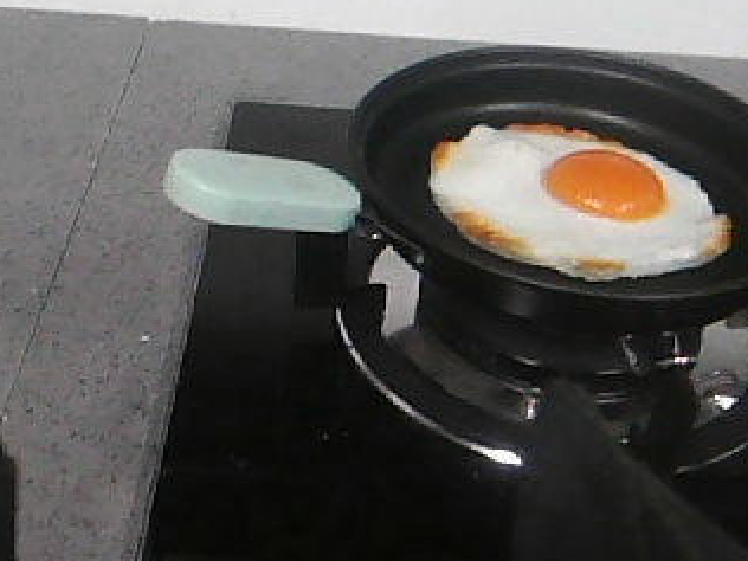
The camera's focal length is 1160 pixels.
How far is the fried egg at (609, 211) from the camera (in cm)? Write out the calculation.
Physical span: about 10.7 cm
Edge pixels: (432, 162), (728, 245)
Span in the image = sqrt((728 - 432)^2 + (245 - 162)^2) = 307 px
Distance = focal length * physical span / span in the image = 1160 * 10.7 / 307 = 40.4 cm
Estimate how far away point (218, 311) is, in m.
0.470
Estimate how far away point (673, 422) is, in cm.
39.3
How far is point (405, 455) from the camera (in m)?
0.409
